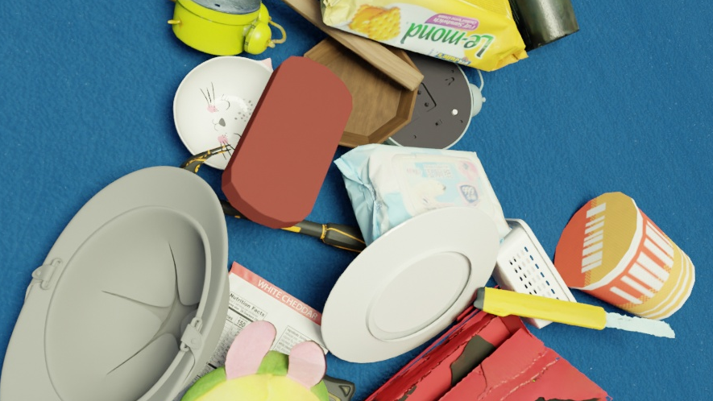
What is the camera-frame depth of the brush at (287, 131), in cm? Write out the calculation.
Opposite edges: (326, 67), (253, 221)
Physical size parallel to the image plane ≈ 16.2 cm
Size in the image = √((326 - 253)² + (221 - 67)²) = 170 px
Focal length ≈ 740 px
Depth = focal length · physical size / size in the image = 740 · 16.2 / 170 = 70.5 cm
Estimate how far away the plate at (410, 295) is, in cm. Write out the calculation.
Opposite edges: (324, 344), (494, 223)
Physical size parallel to the image plane ≈ 20.9 cm
Size in the image = √((494 - 324)² + (344 - 223)²) = 209 px
Depth = focal length · physical size / size in the image = 740 · 20.9 / 209 = 74.0 cm
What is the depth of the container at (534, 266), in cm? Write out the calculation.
Opposite edges: (509, 219), (543, 327)
Physical size parallel to the image plane ≈ 12.9 cm
Size in the image = √((543 - 509)² + (327 - 219)²) = 113 px
Depth = focal length · physical size / size in the image = 740 · 12.9 / 113 = 84.5 cm
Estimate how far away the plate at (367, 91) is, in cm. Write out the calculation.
Opposite edges: (330, 38), (372, 143)
Physical size parallel to the image plane ≈ 11.9 cm
Size in the image = √((372 - 330)² + (143 - 38)²) = 113 px
Depth = focal length · physical size / size in the image = 740 · 11.9 / 113 = 77.9 cm
